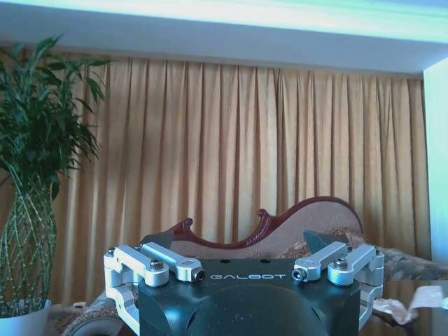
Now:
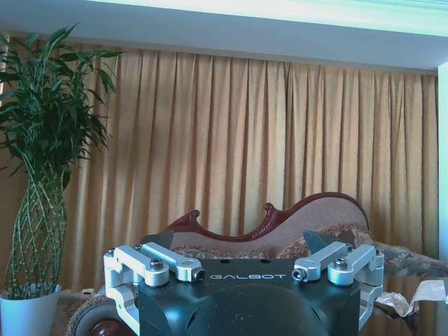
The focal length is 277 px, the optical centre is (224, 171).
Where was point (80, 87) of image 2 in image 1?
[69, 96]
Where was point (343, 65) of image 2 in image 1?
[332, 70]
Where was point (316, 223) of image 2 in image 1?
[310, 228]
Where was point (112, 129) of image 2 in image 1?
[102, 138]
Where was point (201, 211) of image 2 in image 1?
[194, 219]
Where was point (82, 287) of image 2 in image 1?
[73, 301]
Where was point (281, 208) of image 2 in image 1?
[274, 214]
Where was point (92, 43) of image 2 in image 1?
[80, 52]
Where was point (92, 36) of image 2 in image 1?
[80, 45]
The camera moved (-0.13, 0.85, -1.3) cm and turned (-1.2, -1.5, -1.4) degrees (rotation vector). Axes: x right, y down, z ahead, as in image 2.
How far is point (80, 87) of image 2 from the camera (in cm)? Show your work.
Match in image 1: (69, 96)
Lens distortion: small
With the camera's turn undone = (69, 96) rotated by (1.2, 1.5, 1.4) degrees = (79, 87)
Shift in x = 79 − 80 = -1 px, too small to triangulate
Estimated depth ≈ 199.6 cm
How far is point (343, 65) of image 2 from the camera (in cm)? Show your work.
Match in image 1: (332, 70)
Lens distortion: small
With the camera's turn undone = (332, 70) rotated by (1.2, 1.5, 1.4) degrees = (344, 65)
Shift in x = 344 − 343 = 1 px, too small to triangulate
Estimated depth ≈ 273.2 cm
